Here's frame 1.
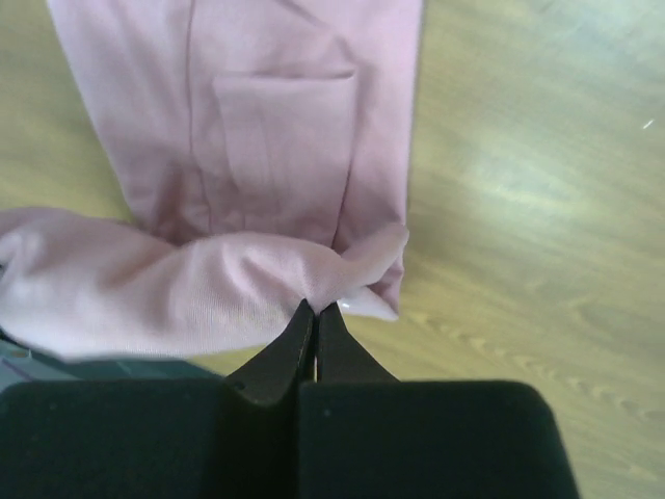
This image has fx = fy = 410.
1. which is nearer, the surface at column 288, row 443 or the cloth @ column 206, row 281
surface at column 288, row 443
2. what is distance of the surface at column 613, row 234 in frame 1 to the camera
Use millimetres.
257
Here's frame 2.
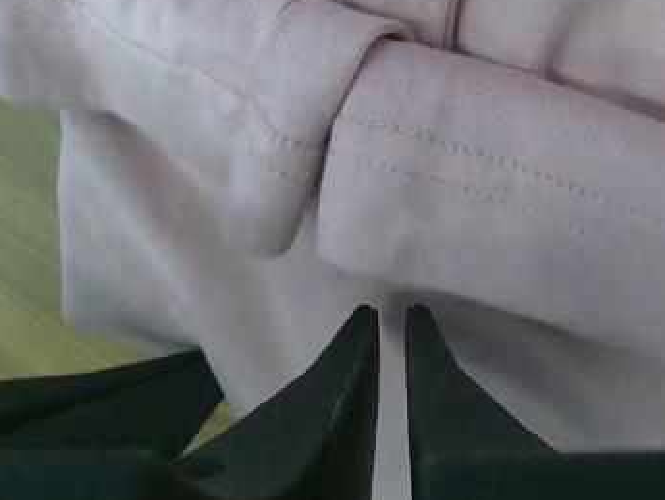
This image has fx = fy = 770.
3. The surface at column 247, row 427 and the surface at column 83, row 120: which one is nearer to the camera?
surface at column 247, row 427
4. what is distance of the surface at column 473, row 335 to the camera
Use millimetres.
156
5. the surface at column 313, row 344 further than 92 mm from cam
yes
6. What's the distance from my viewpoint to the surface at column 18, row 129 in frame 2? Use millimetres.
246
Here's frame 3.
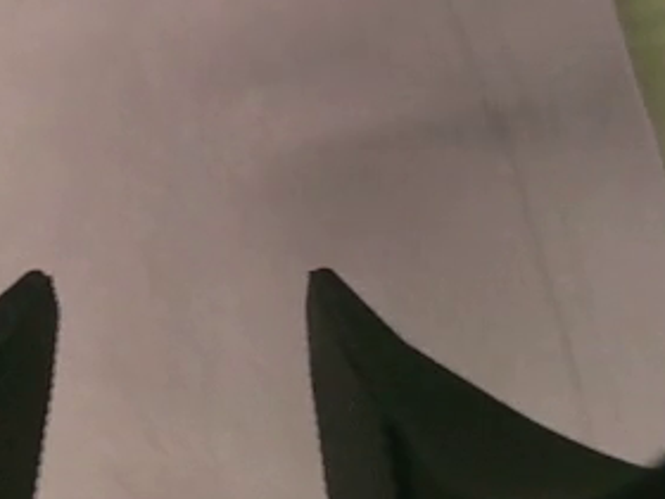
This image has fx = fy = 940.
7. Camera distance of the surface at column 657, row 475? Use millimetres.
43
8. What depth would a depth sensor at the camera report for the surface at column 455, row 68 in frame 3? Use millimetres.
182
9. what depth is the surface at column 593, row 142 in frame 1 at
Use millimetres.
227
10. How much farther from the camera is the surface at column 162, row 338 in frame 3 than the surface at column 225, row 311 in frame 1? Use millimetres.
58
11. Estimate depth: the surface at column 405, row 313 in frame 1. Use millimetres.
332
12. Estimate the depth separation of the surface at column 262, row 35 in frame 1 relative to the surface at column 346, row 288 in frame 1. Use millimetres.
68
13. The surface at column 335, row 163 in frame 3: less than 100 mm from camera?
no
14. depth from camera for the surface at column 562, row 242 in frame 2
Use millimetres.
125
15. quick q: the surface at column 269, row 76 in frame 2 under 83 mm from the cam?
no
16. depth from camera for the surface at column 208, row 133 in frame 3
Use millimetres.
199
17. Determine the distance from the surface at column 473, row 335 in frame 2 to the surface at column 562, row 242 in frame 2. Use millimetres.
37
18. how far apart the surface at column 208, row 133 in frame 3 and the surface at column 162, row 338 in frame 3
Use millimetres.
54
